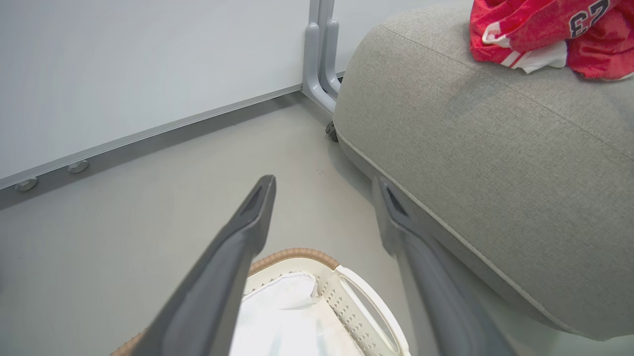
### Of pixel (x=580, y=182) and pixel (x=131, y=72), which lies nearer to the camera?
Pixel (x=580, y=182)

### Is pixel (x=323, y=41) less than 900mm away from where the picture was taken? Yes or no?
Yes

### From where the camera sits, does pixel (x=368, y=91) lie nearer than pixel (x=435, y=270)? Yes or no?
No

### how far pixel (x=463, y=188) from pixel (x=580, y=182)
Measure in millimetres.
119mm

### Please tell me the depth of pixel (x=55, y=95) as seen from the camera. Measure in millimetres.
369mm

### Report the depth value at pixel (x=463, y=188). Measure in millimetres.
337mm

